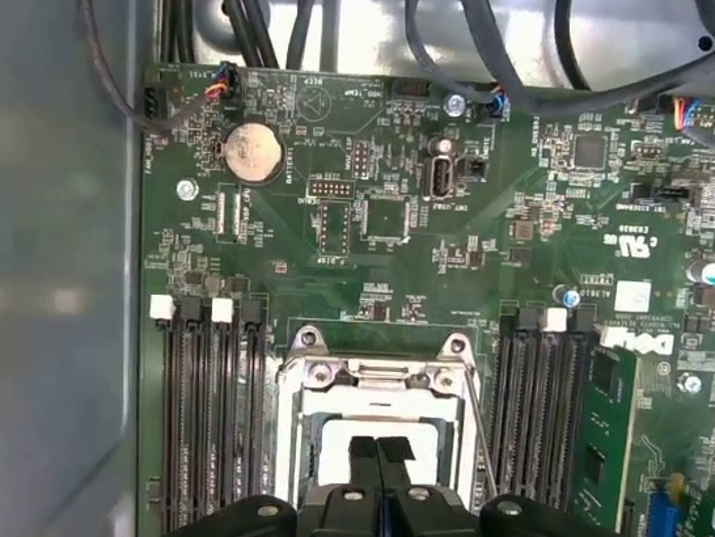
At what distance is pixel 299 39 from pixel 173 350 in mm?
127

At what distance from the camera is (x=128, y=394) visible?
0.623ft

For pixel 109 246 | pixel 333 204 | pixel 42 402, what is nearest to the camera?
pixel 42 402

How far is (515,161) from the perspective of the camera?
194 millimetres

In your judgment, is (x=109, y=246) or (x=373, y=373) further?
(x=373, y=373)

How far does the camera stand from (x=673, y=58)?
8.09 inches

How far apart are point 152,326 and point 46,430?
0.198 feet

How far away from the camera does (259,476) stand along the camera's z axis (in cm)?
20.1

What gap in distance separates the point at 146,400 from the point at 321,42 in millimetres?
152

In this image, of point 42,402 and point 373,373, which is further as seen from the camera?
point 373,373

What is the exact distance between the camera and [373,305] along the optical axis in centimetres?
19.7

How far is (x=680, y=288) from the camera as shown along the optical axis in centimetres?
20.3

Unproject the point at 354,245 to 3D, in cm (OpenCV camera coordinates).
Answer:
(-0.1, -0.9, 19.4)

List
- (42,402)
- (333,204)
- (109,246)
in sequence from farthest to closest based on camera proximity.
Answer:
(333,204)
(109,246)
(42,402)

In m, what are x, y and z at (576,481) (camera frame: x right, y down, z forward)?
(0.084, 0.082, 0.201)

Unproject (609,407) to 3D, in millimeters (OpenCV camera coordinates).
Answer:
(88, 49, 183)

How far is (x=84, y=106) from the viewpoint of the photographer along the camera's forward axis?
14.6cm

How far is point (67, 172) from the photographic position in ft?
0.46

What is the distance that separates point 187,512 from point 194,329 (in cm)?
7.5

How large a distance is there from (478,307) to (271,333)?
0.260ft

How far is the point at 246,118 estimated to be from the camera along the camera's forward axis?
186 mm

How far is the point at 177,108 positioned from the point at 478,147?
111mm

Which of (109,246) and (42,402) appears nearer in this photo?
(42,402)
